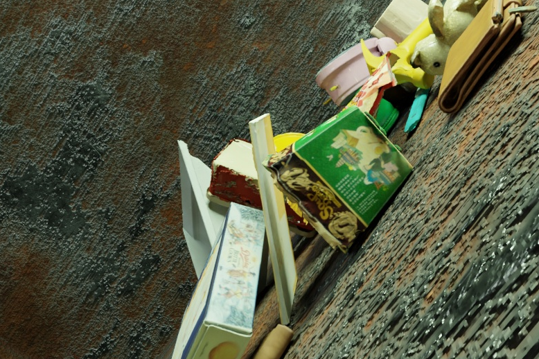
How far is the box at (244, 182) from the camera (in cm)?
89.6
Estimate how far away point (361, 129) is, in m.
0.71
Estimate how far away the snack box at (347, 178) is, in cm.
61.7
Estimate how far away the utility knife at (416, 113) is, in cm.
77.2
